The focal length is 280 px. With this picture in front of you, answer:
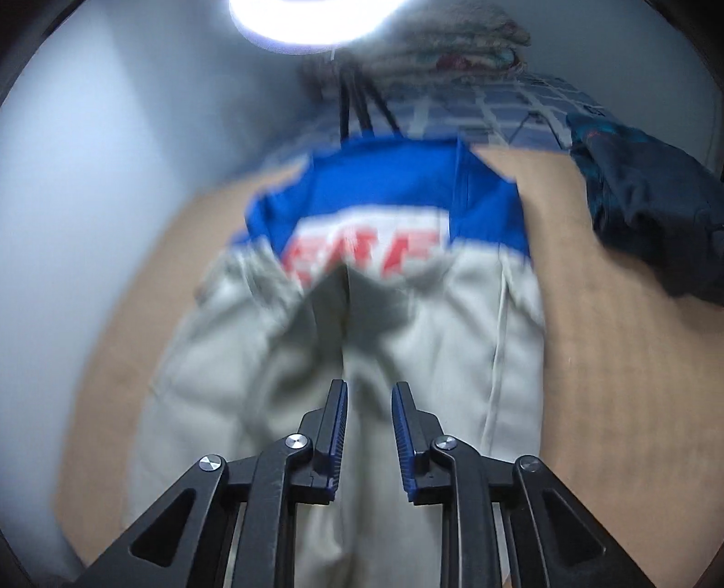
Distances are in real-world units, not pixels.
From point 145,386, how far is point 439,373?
31.6 centimetres

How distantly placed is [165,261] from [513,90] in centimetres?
90.8

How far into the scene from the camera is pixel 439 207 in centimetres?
25.6

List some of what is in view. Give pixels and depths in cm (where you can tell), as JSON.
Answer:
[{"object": "bright lamp", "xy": [316, 13]}, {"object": "grey garment", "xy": [408, 339], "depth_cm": 17.4}, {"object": "dark crumpled cloth", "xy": [651, 210]}]

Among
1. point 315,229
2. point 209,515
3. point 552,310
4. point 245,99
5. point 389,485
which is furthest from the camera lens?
point 245,99

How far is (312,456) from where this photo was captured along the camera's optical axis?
2.77 inches

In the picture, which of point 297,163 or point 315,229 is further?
point 297,163

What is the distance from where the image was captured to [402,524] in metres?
0.123

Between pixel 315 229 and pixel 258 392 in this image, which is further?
pixel 315 229

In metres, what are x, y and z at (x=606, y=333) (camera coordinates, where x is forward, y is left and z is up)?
(0.146, -0.178, -0.026)

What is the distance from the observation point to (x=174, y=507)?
0.137 ft

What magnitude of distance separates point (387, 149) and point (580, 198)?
0.256m

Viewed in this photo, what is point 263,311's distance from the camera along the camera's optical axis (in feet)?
0.722

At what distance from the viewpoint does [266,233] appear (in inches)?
10.72

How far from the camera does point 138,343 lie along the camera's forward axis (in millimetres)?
290

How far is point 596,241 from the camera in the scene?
19.3cm

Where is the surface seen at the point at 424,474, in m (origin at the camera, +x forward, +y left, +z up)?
(0.066, -0.018, -0.050)

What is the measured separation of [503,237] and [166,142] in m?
0.633
